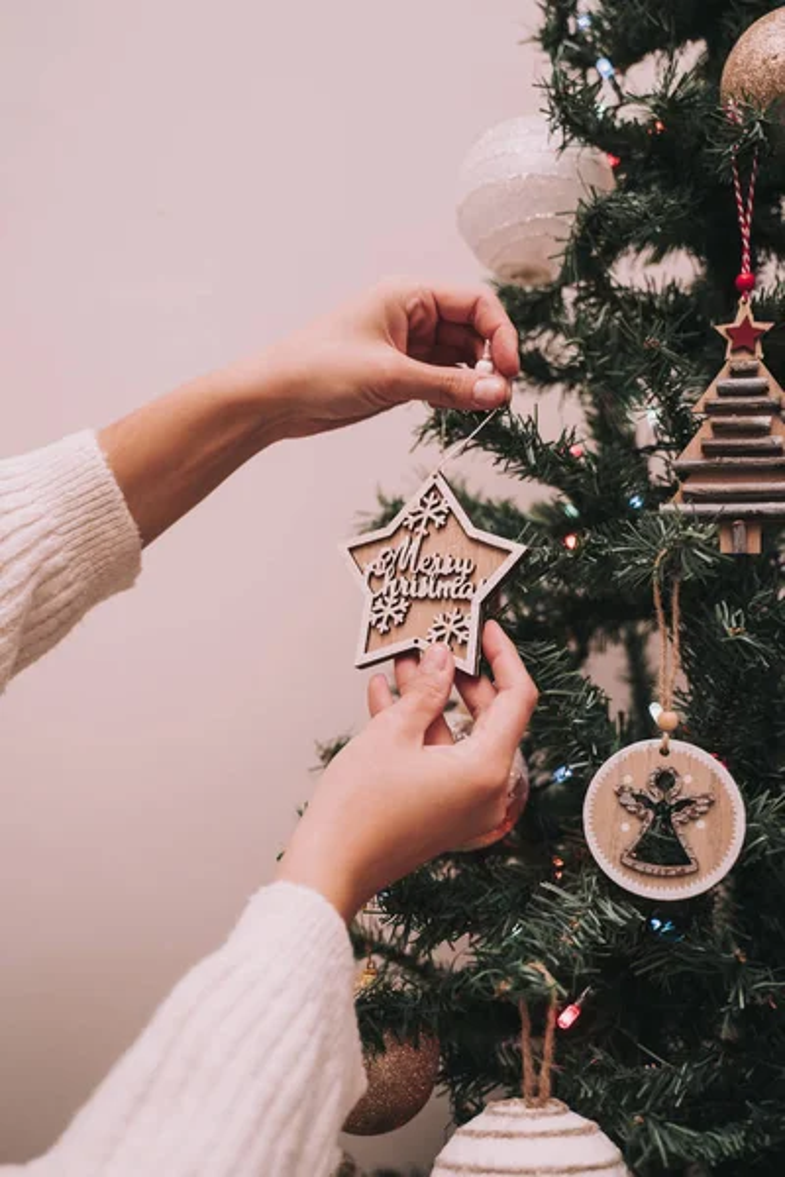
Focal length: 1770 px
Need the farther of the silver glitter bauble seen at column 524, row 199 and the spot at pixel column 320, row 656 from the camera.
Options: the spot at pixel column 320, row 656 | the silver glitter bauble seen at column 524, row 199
the spot at pixel column 320, row 656
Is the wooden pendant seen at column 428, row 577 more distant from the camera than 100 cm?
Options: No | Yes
No
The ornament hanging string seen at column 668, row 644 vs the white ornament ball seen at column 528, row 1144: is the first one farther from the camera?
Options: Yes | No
Yes
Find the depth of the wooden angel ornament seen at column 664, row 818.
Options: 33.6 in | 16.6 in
33.6 in
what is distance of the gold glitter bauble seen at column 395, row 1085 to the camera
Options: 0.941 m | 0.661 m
0.941 m
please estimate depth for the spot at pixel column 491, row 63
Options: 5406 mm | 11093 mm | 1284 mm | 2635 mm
1284 mm
